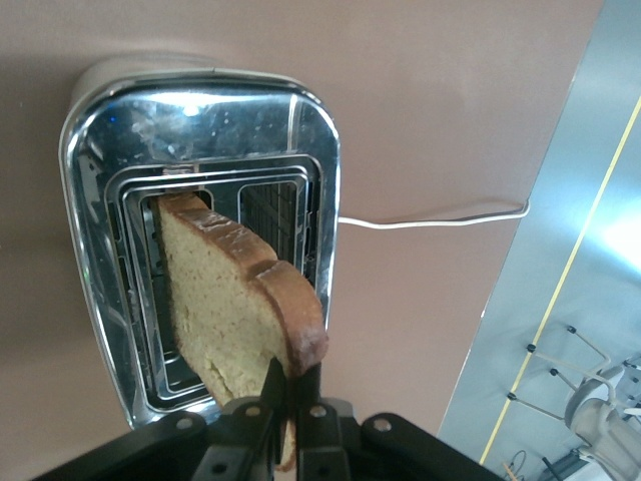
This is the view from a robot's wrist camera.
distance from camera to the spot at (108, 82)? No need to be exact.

183 mm

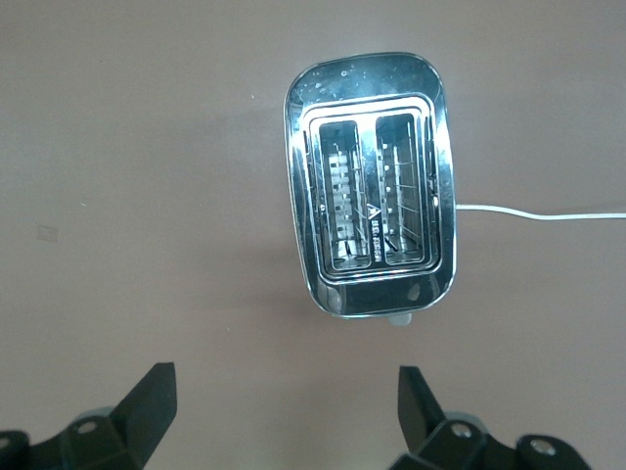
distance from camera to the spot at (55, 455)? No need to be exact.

98 mm

